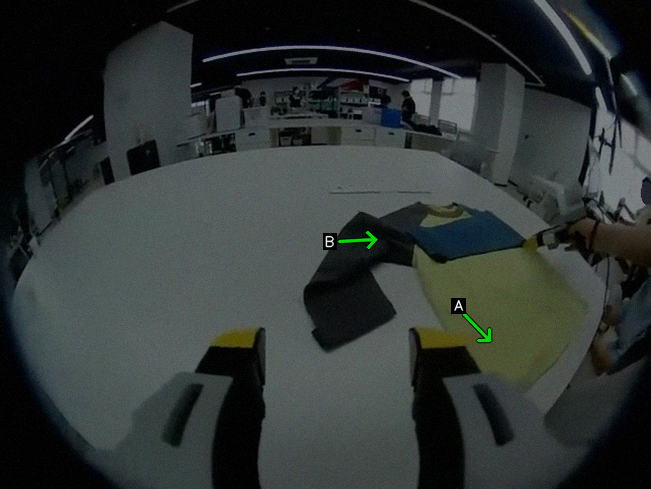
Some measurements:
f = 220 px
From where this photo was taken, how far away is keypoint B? 34.0 centimeters.
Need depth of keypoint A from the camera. 18.8 centimeters.
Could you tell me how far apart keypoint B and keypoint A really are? 23.1 centimeters.
